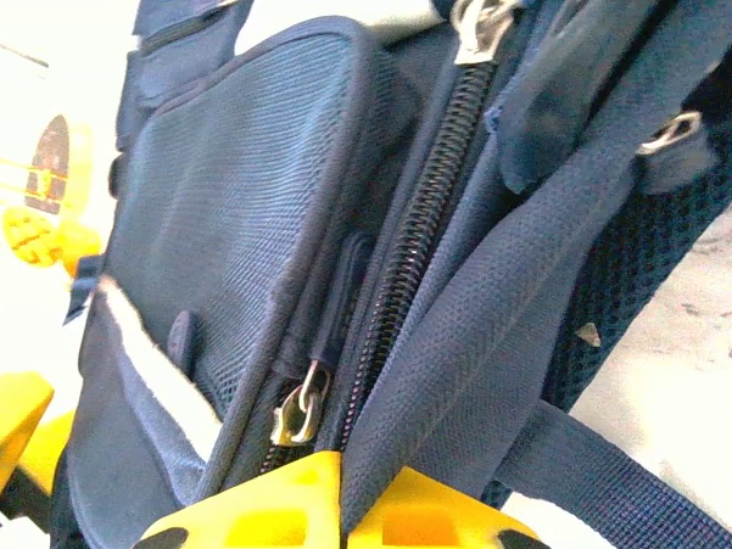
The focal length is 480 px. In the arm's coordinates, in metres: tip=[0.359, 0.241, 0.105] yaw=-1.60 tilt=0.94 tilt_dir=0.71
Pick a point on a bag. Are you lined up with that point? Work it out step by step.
Bag: pixel (375, 225)
Where the gripper would land if lowered straight down: (491, 455)
Error right in the picture ~ 0.003 m
Error up in the picture ~ 0.053 m
Picture right, in the arm's axes = (cos(yaw), sin(yaw)) = (cos(-1.60), sin(-1.60)) = (-0.029, -1.000)
Picture up, in the arm's axes = (-sin(yaw), cos(yaw)) = (1.000, -0.029)
Move = error right * picture right + error up * picture up = 0.003 * (-0.029, -1.000) + 0.053 * (1.000, -0.029) = (0.053, -0.005) m
Target = tip + move = (0.359, 0.241) + (0.053, -0.005) = (0.412, 0.236) m
Length of the move = sqrt(0.053**2 + (-0.005)**2) = 0.053 m
Lined up (within 0.02 m)? 0.053 >= 0.02, so no
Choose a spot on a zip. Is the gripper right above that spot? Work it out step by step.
Zip: pixel (481, 23)
Where the gripper would land if lowered straight down: (491, 455)
Error right in the picture ~ 0.031 m, after correcting for the viewing angle (in raw pixels, the point is left of the landing spot)
Error up in the picture ~ 0.088 m
Picture right, in the arm's axes = (cos(yaw), sin(yaw)) = (cos(-1.60), sin(-1.60)) = (-0.029, -1.000)
Picture up, in the arm's axes = (-sin(yaw), cos(yaw)) = (1.000, -0.029)
Move = error right * picture right + error up * picture up = 0.031 * (-0.029, -1.000) + 0.088 * (1.000, -0.029) = (0.087, -0.034) m
Target = tip + move = (0.359, 0.241) + (0.087, -0.034) = (0.446, 0.207) m
Length of the move = sqrt(0.087**2 + (-0.034)**2) = 0.093 m
Lined up (within 0.02 m)? 0.093 >= 0.02, so no
